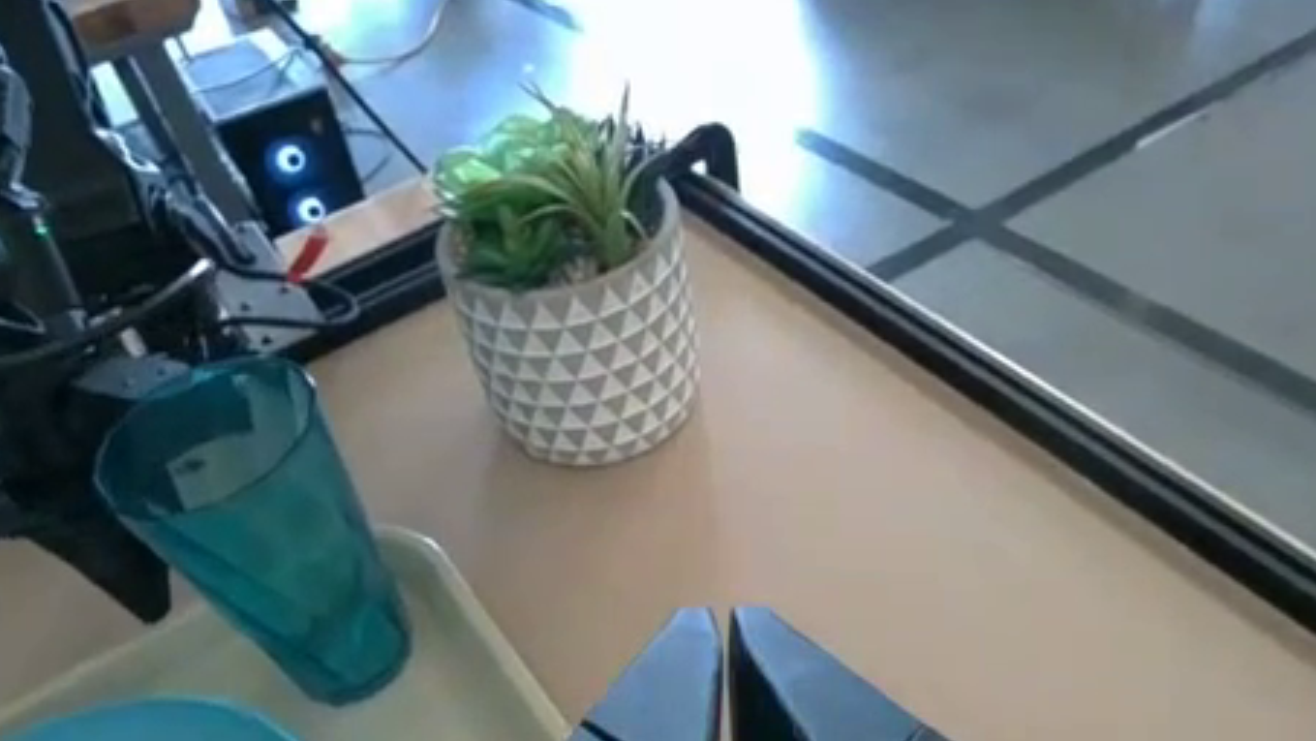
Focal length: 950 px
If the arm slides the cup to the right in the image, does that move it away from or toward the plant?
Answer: toward
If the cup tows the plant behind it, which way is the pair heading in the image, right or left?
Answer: left
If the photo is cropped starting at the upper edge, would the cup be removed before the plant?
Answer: no
